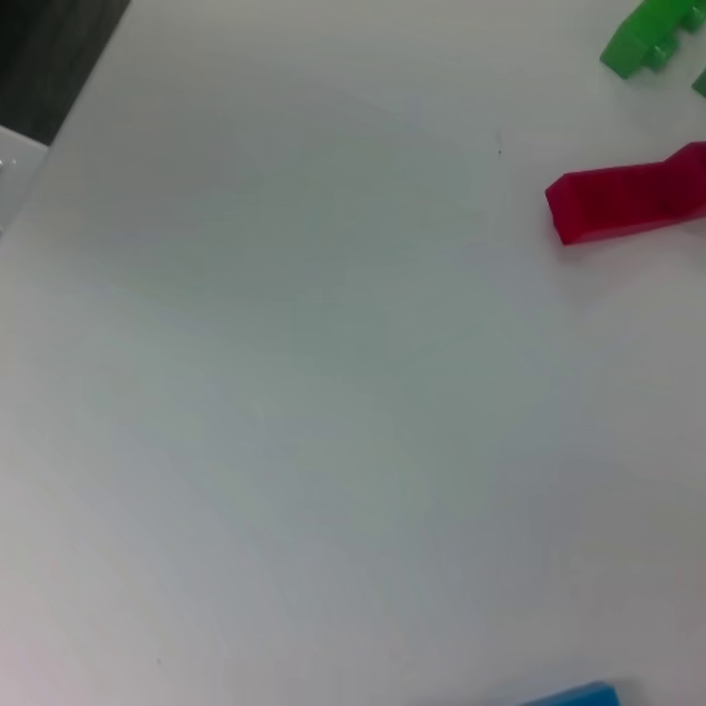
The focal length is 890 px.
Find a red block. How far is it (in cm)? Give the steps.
Position in the image: (600, 205)
Edge pixels: (644, 165), (659, 227)
Size in the image = sqrt((659 - 644)**2 + (227 - 165)**2) = 64 px
True size ~ 1.6 cm
Distance = focal length * true size / size in the image = 890 * 1.6 / 64 = 22.2 cm
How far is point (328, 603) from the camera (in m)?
0.207
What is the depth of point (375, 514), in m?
0.212
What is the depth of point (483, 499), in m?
0.213
